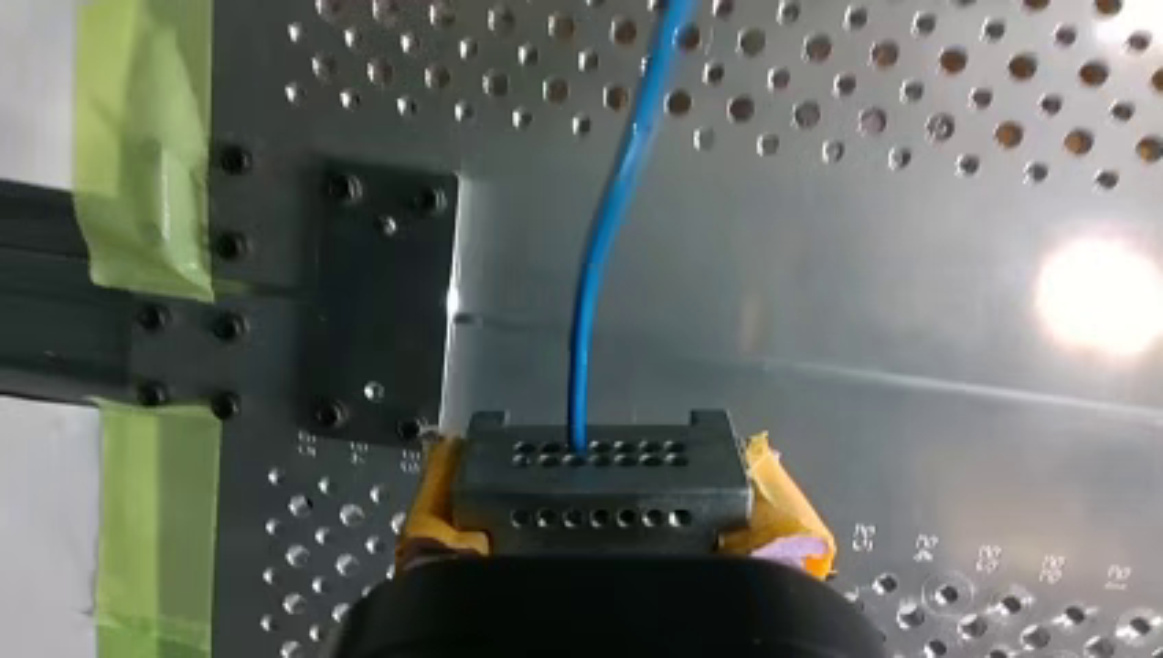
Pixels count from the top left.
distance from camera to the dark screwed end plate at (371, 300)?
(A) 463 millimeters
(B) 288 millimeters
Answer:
B
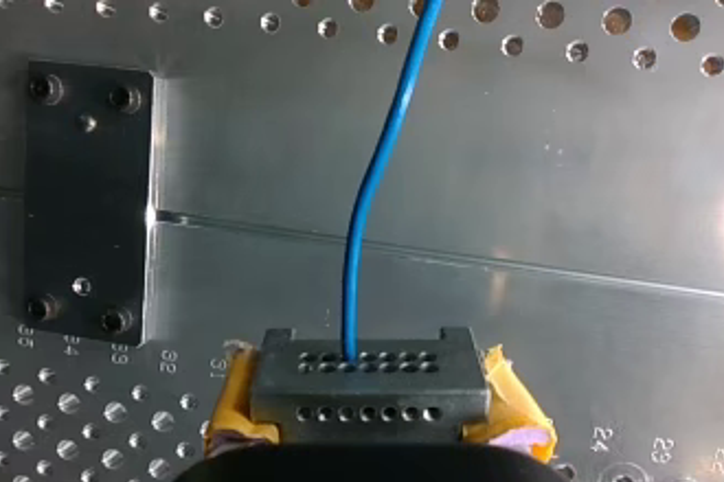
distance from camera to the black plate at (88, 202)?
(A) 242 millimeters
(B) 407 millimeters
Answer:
A
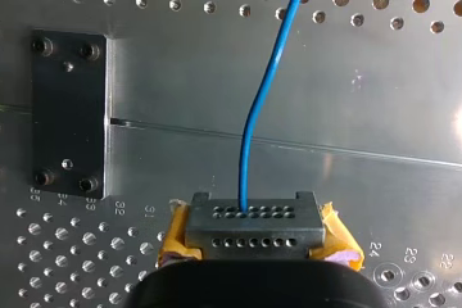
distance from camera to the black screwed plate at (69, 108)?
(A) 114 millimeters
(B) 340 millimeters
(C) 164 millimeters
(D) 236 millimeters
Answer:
D
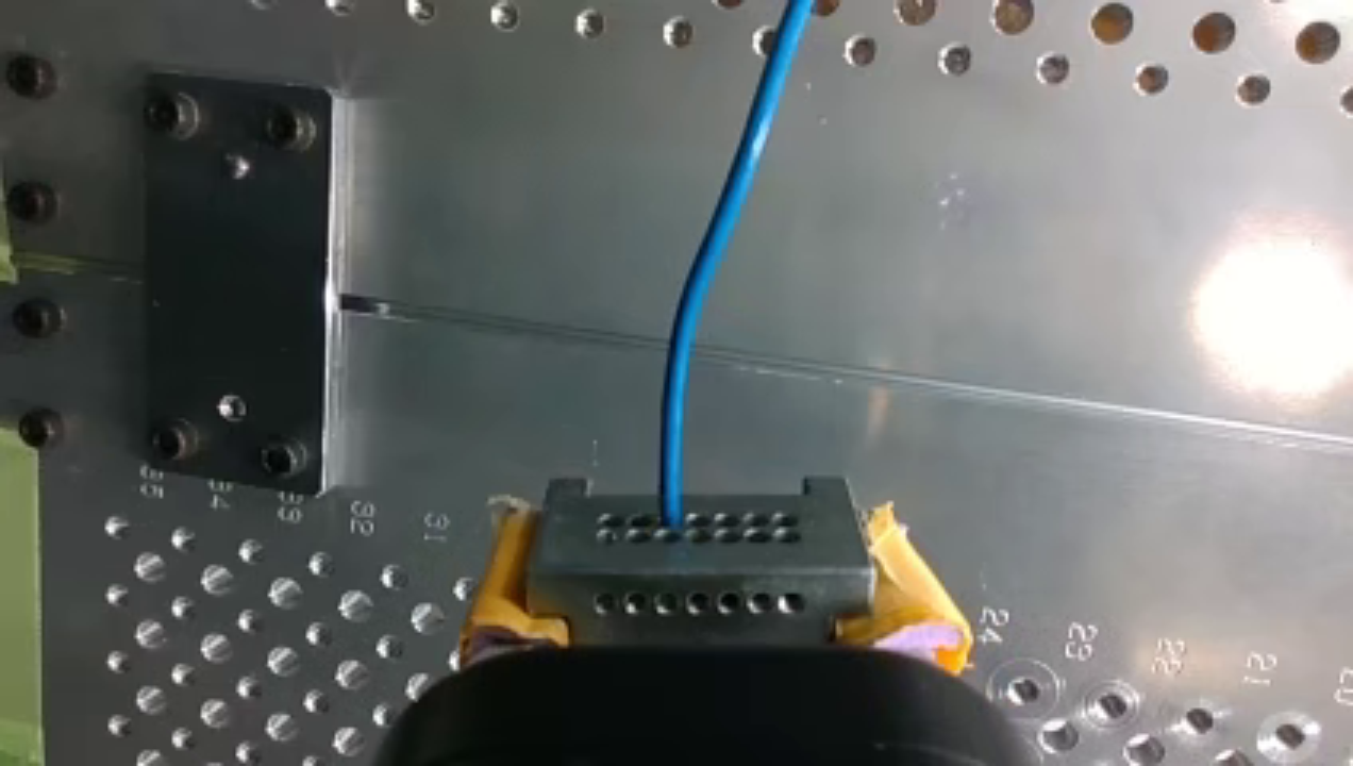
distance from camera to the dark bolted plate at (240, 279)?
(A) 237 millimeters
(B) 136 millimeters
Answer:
A
